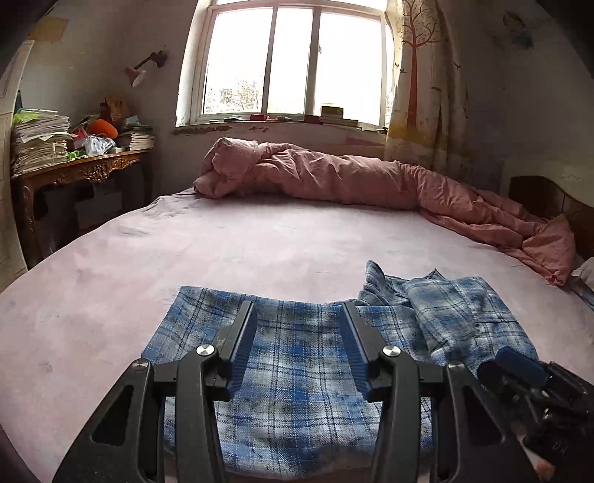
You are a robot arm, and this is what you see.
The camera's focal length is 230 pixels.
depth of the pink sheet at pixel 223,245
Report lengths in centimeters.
Approx. 45 cm.
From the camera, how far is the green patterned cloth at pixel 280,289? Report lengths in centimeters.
I can't tell, because I don't see any green patterned cloth.
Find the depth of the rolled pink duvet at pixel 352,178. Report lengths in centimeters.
Approx. 86 cm.
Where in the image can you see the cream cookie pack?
I can't tell, because I don't see any cream cookie pack.
